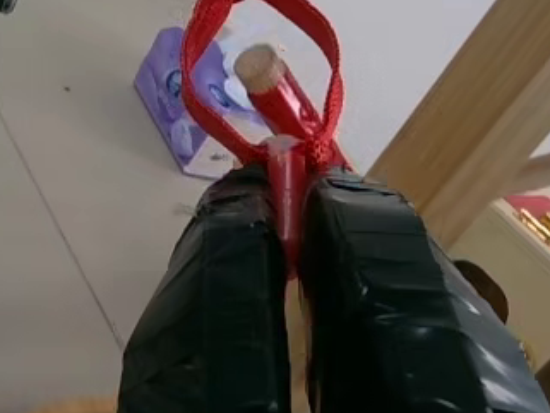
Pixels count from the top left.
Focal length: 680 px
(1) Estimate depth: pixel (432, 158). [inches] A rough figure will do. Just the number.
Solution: 6
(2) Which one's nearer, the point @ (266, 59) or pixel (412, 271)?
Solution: pixel (412, 271)
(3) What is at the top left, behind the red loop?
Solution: It is a purple box that looks like a tissue box.
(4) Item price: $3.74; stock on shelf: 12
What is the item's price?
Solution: It's $3.74.
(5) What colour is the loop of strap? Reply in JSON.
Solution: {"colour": "red"}
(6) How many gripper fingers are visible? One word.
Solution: Two
